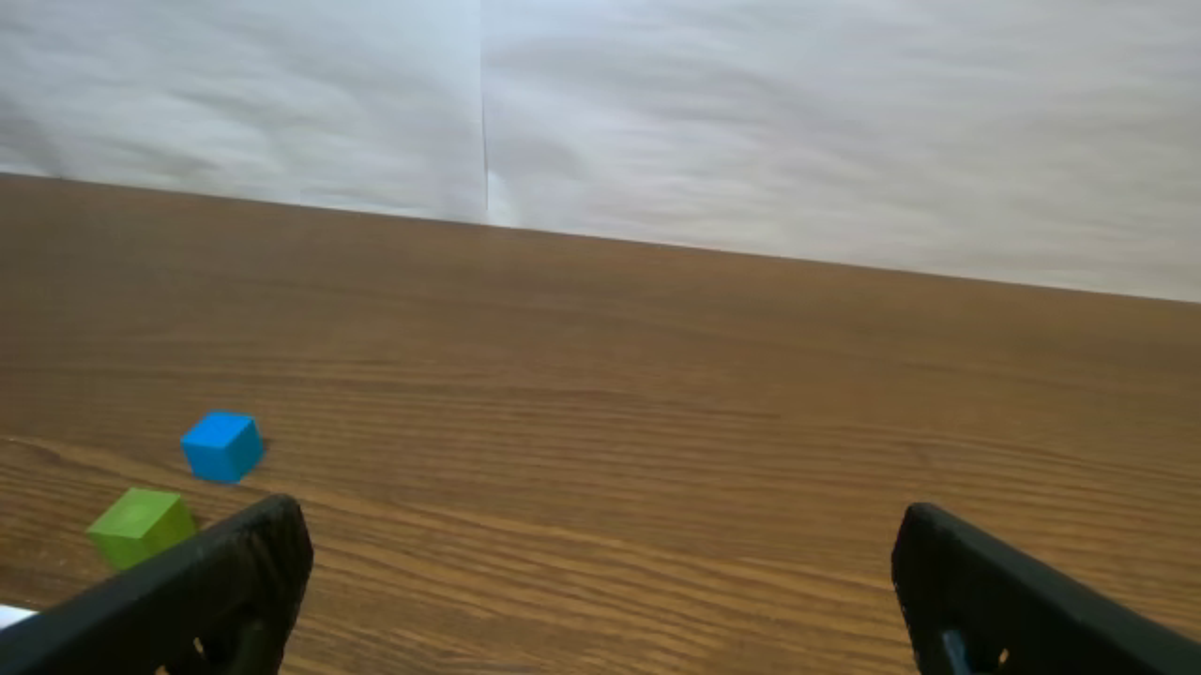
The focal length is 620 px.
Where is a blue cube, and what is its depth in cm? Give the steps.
Location: (222, 443)
Edges: (219, 480), (225, 412)
Size in pixels = √((225 − 219)² + (480 − 412)²) = 68 px
Actual size ≈ 3.6 cm
Depth = focal length × actual size / size in pixels = 620 × 3.6 / 68 = 32.8 cm
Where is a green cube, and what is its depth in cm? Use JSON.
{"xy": [143, 524], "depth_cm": 27.1}
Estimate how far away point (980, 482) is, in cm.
36.2
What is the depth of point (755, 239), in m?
0.616
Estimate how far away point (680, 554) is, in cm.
30.8
